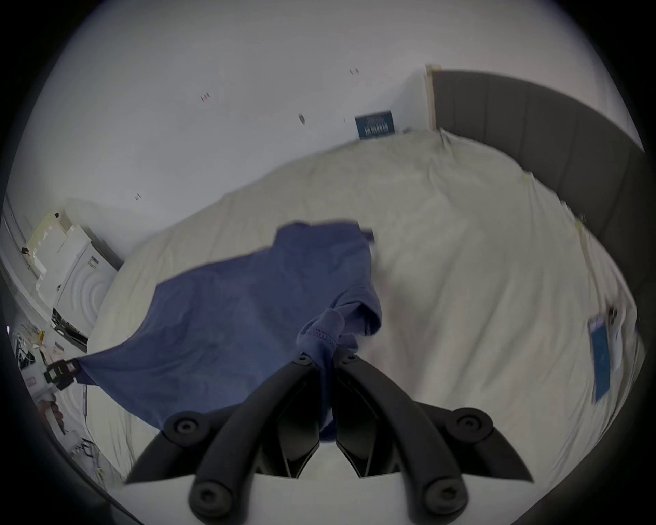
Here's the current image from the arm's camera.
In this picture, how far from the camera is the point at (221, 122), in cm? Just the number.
59.7
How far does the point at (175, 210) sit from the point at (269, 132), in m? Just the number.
0.661
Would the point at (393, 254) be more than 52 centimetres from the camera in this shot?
No
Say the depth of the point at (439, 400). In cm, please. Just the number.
16.1
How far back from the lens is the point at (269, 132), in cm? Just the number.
68.4
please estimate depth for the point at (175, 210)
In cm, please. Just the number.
82.6
